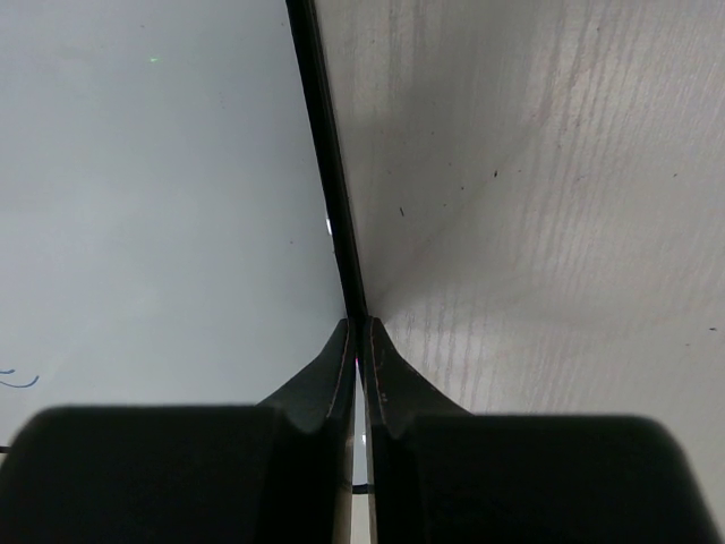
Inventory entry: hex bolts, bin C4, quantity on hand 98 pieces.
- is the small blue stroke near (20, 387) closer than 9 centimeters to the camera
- no
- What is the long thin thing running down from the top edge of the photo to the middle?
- It is a straight black strip or rod.
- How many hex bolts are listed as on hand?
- 98 pieces
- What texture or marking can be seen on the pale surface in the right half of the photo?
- It has faint, streaky lines like wood grain, with a few small dark specks.
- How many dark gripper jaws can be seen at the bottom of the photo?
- There are two gripper jaws.
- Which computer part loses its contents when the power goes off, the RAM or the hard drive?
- The RAM
